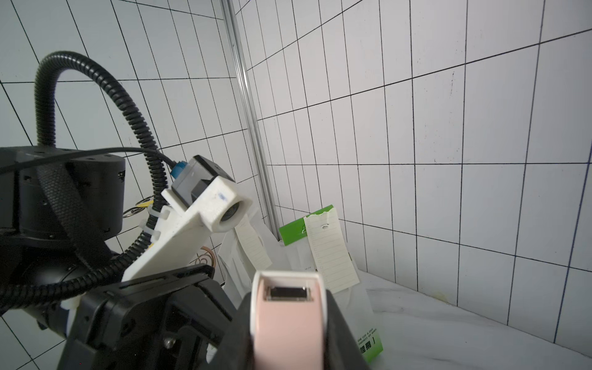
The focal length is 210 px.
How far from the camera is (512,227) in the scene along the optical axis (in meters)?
0.357

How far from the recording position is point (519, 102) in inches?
12.22

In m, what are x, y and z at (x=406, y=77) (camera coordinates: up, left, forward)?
(0.195, -0.232, 0.402)

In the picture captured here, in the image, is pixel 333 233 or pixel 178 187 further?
pixel 333 233

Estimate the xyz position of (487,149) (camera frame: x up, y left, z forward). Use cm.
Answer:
(5.6, -34.1, 35.1)

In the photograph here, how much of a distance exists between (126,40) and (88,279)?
2.037 ft

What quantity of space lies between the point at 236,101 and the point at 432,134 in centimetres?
60.7

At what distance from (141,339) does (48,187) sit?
109mm

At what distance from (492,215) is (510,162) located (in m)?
0.092

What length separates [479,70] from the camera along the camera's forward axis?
0.330 meters

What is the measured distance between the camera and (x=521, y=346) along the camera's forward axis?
1.169ft

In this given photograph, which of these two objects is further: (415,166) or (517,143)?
(415,166)

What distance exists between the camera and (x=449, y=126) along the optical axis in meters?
0.378

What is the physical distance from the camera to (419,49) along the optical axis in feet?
1.229

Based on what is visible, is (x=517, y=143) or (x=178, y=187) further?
(x=517, y=143)

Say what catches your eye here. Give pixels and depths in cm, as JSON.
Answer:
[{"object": "pink stapler", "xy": [288, 323], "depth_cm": 6.8}]

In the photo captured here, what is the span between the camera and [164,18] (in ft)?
1.896

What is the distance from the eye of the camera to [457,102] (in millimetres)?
359
